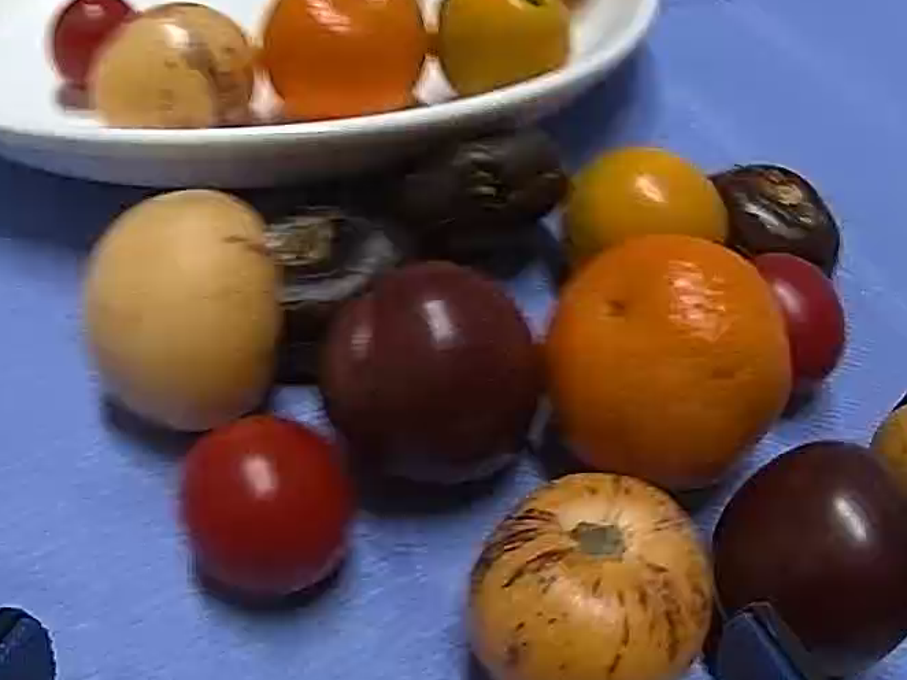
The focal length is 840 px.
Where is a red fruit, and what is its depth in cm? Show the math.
Pixel: (265, 494)
Edges: (239, 419), (296, 591)
Apparent span = √((296 - 239)² + (591 - 419)²) = 181 px
Real span ≈ 3.0 cm
Depth = focal length × real span / apparent span = 840 × 3.0 / 181 = 13.9 cm
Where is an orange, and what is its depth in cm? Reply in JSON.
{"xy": [669, 369], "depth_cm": 13.4}
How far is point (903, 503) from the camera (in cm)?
12.0
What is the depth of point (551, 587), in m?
0.115
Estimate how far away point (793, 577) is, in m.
0.116
